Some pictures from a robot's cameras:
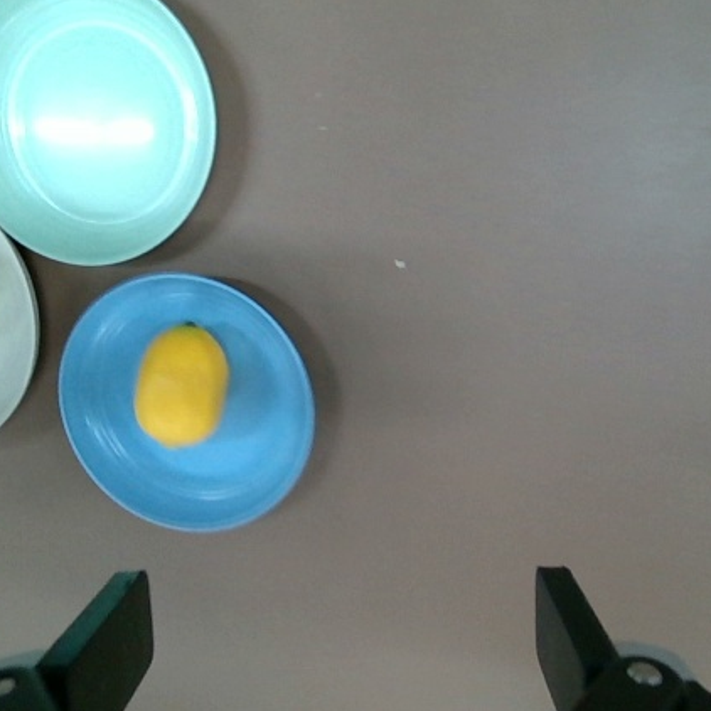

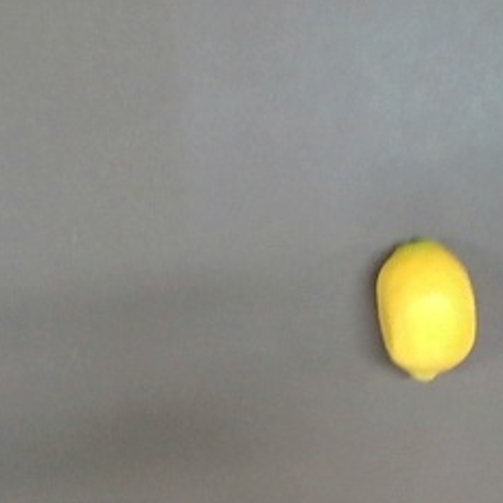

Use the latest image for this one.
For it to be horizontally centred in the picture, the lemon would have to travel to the left.
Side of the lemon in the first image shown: left.
